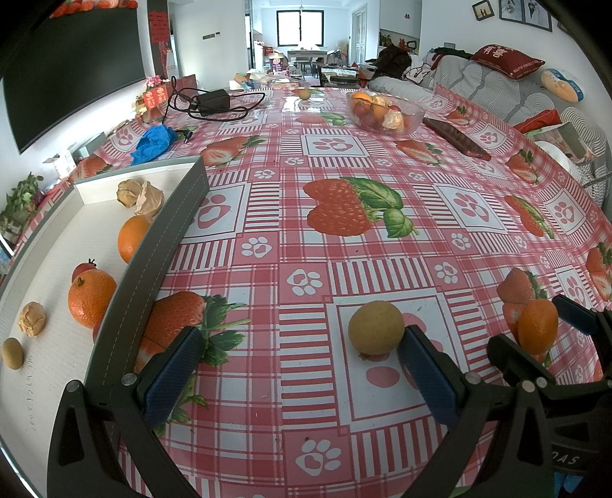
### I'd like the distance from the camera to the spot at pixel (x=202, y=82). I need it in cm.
Looks like 324.5 centimetres.

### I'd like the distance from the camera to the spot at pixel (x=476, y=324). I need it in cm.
Looks like 11.2 centimetres.

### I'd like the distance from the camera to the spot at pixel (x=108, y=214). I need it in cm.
Looks like 18.3 centimetres.

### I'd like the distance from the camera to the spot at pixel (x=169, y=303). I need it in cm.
Looks like 12.5 centimetres.

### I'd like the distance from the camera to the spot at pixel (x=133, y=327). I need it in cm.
Looks like 10.0 centimetres.

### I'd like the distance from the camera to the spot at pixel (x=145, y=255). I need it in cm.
Looks like 11.3 centimetres.

